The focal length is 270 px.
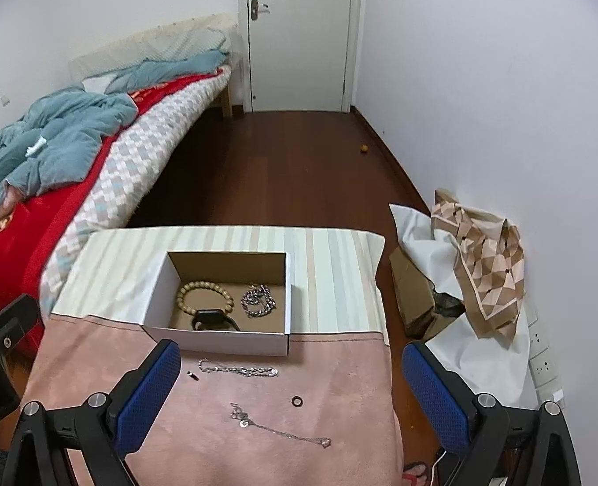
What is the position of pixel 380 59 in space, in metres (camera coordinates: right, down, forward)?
(0.536, -1.216, 1.432)

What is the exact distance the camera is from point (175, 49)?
1.510m

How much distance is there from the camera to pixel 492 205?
70.9cm

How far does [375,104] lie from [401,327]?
5.014 ft

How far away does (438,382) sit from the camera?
0.074 meters

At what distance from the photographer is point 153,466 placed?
0.202 meters

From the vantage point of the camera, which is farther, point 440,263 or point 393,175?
point 393,175

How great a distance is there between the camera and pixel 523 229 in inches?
22.67

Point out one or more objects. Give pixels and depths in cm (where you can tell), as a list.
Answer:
- bench (214,472): 21.2 cm
- bead bracelet (205,294)
- box (223,340): 28.8 cm

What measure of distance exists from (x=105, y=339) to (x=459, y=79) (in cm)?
126.7

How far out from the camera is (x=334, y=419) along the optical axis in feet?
0.881

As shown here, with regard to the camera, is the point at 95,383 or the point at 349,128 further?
the point at 349,128

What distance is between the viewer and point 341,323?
36.1cm

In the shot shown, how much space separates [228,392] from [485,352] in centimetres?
65.7

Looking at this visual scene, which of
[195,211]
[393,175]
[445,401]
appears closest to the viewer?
[445,401]

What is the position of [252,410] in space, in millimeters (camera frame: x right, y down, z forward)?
(-54, 196, 273)

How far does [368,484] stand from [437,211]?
32.62 inches

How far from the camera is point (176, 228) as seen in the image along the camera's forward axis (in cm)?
48.2
